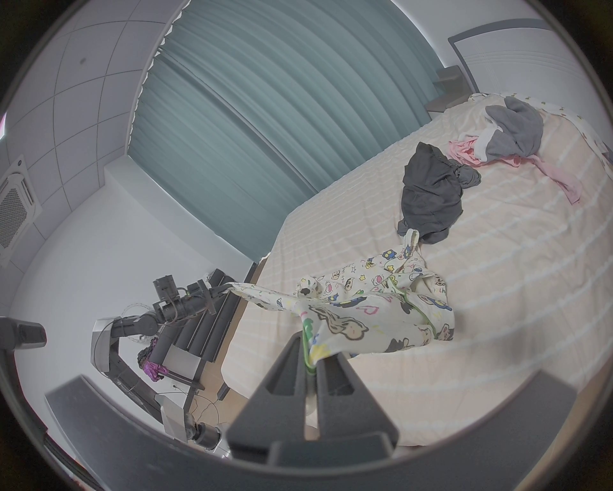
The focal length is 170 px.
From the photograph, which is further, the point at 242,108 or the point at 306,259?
the point at 242,108

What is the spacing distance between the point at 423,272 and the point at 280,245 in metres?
1.040

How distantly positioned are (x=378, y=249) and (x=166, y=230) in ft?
8.549

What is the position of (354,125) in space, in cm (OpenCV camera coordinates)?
(41.3, -103.4, 120.0)

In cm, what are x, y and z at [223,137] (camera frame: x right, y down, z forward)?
(-87.3, -112.3, 142.3)

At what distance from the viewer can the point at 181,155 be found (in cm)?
159.6

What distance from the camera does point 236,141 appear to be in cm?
144.4

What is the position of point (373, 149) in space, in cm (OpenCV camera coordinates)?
(61.1, -87.5, 131.2)

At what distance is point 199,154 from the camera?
5.202ft

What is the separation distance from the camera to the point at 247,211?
2082 millimetres

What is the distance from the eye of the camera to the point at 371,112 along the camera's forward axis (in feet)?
3.598

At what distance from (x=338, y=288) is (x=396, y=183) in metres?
0.560

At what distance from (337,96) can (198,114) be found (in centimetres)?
141.6

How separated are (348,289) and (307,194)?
142.1cm

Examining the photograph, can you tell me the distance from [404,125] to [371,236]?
1.273 meters

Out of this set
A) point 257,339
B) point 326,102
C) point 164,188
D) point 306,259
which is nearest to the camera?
point 257,339

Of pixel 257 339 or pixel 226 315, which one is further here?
pixel 226 315

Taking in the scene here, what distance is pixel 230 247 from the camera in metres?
2.586

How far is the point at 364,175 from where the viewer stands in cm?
101.7

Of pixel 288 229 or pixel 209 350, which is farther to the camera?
pixel 209 350

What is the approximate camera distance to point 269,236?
7.683ft

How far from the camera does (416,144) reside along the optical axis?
2.488 feet

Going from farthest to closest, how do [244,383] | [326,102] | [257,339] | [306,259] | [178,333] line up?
[178,333], [326,102], [306,259], [257,339], [244,383]
